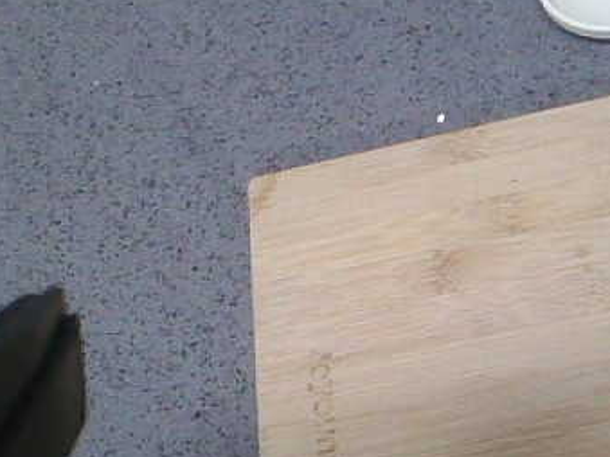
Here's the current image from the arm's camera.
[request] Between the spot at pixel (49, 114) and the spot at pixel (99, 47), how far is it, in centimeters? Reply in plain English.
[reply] The spot at pixel (99, 47) and the spot at pixel (49, 114) are 4.6 centimeters apart.
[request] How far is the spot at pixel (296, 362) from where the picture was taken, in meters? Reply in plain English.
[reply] The camera is separated from the spot at pixel (296, 362) by 0.354 meters.
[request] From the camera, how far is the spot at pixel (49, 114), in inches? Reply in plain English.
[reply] The estimated depth of the spot at pixel (49, 114) from the camera is 18.5 inches.
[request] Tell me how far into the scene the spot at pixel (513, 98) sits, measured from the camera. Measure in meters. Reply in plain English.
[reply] The camera is separated from the spot at pixel (513, 98) by 0.394 meters.
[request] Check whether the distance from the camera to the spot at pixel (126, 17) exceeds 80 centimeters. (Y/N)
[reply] N
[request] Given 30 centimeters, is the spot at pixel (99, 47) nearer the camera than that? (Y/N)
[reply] N
